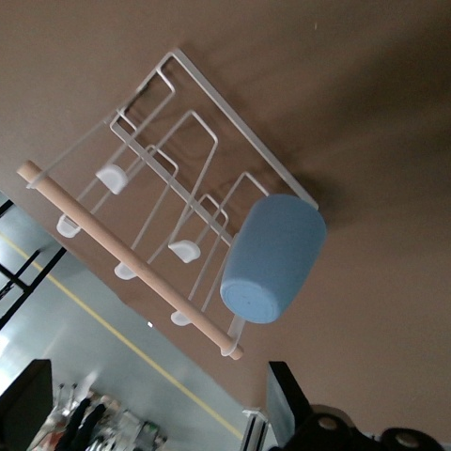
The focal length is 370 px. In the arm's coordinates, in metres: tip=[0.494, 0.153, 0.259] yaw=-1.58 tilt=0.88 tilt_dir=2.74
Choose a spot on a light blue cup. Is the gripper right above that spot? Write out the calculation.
Light blue cup: at (272, 258)
Going straight down, the gripper lands at: (293, 86)
Gap right in the picture ≈ 0.029 m (measured parallel to the ground, though from here the point appears left of the landing spot)
Gap up in the picture ≈ -0.072 m
Picture right, in the arm's axes = (cos(yaw), sin(yaw)) = (cos(-1.58), sin(-1.58)) = (-0.009, -1.000)
Picture up, in the arm's axes = (-sin(yaw), cos(yaw)) = (1.000, -0.009)
Move = gap right × picture right + gap up × picture up = 0.029 × (-0.009, -1.000) + (-0.072) × (1.000, -0.009) = (-0.072, -0.028) m
Target = tip + move = (0.494, 0.153) + (-0.072, -0.028) = (0.422, 0.125) m
Distance to move = √((-0.072)² + (-0.028)²) = 0.077 m
Lined up (within 0.02 m)? 0.077 ≥ 0.02, so no
